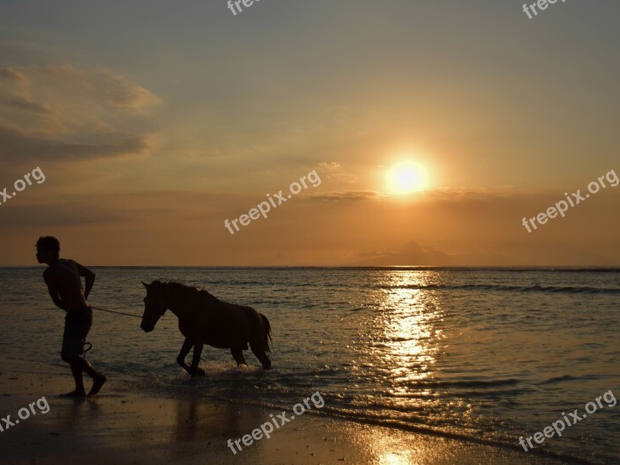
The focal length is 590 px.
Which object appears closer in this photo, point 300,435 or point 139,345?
point 300,435

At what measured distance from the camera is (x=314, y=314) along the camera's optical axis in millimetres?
26432

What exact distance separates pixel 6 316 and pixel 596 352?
71.7 ft

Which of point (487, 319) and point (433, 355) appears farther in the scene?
point (487, 319)

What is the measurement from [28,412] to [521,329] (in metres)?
16.0

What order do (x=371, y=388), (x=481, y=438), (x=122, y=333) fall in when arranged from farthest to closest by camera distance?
1. (x=122, y=333)
2. (x=371, y=388)
3. (x=481, y=438)

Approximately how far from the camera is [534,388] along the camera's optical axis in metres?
10.4

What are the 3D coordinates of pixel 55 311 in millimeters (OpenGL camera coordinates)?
(-11657, -3601, -26705)

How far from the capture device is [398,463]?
6.17 metres

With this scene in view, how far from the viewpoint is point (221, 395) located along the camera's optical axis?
9873mm

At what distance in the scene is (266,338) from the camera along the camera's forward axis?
12.4m

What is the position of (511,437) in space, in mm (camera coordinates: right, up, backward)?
(2514, -2562, -7419)

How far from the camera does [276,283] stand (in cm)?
6687

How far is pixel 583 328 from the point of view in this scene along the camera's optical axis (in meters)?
19.9

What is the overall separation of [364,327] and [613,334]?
7953 mm

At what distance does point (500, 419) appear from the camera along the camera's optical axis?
8.36m

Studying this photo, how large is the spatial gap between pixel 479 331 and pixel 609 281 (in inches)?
1949

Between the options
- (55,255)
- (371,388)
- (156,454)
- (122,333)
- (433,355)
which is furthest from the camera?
(122,333)

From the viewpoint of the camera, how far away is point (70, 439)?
6.67 m

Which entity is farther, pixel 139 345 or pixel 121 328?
pixel 121 328

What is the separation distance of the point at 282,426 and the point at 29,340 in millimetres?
11859

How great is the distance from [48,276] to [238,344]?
441 cm

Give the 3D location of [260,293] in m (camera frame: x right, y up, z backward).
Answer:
(-3.94, -4.85, -46.54)
